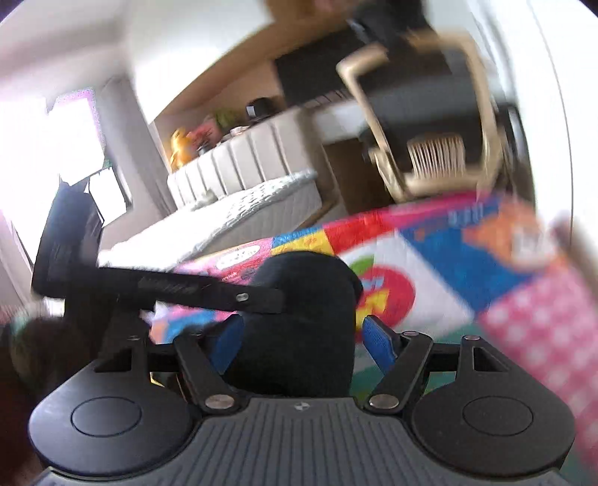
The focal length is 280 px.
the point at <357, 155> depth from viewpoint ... 152.3 cm
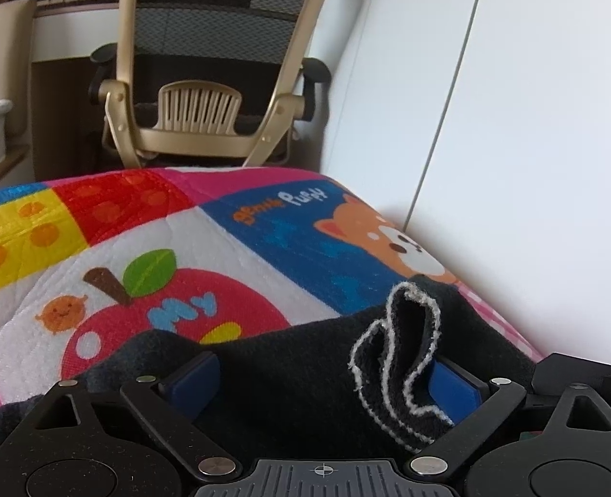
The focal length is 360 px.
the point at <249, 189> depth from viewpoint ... 31.7 cm
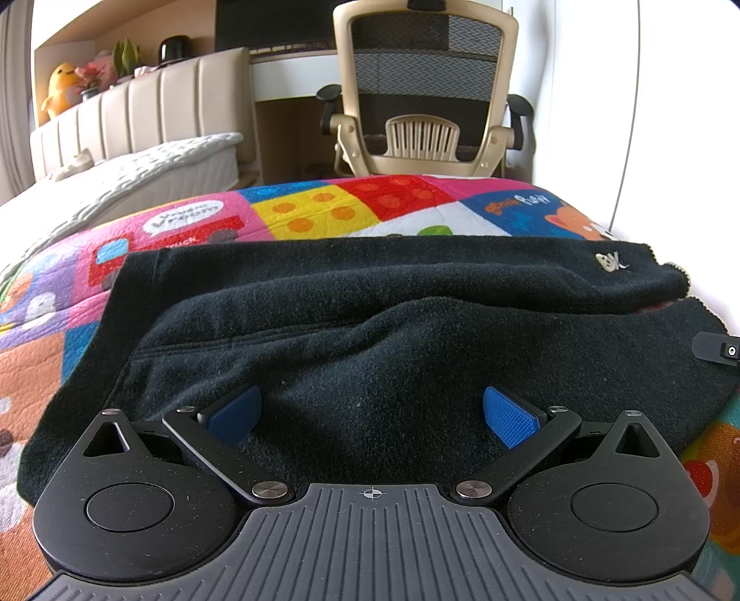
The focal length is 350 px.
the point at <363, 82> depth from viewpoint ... 79.3 cm
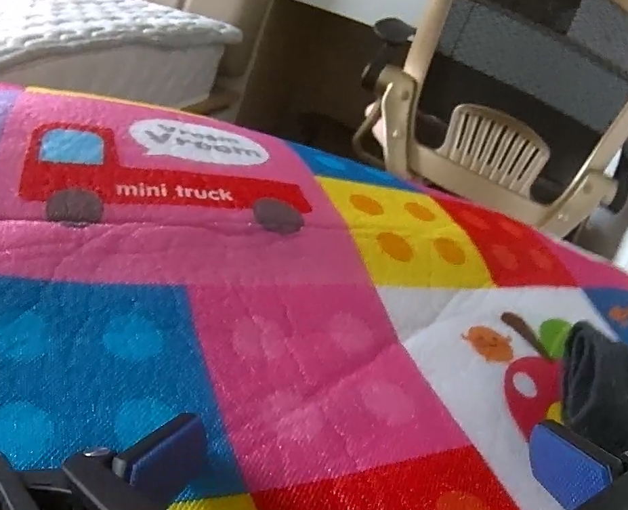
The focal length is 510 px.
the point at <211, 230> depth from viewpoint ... 24.0 cm
